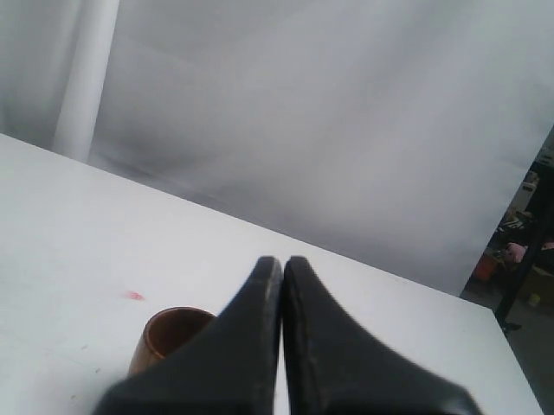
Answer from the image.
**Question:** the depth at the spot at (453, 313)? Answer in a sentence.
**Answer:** Judging by eye, the spot at (453, 313) is 67.2 cm from the camera.

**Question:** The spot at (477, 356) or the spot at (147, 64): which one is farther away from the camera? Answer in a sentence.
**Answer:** Between the spot at (477, 356) and the spot at (147, 64), the greater distance from the camera belongs to the spot at (147, 64).

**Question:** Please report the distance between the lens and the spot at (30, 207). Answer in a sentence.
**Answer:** The spot at (30, 207) appears at a camera distance of 59.0 cm.

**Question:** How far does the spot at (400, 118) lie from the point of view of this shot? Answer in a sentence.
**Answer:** Along the camera's viewing axis, the spot at (400, 118) is 74.6 cm out.

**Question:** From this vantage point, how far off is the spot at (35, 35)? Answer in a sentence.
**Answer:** The camera sees the spot at (35, 35) at a depth of 82.8 cm.

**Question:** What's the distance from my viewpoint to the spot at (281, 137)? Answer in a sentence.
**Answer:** Along the camera's viewing axis, the spot at (281, 137) is 81.7 cm out.

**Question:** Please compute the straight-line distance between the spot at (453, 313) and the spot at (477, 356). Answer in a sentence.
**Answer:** A straight line from the spot at (453, 313) to the spot at (477, 356) would be 10.1 cm long.

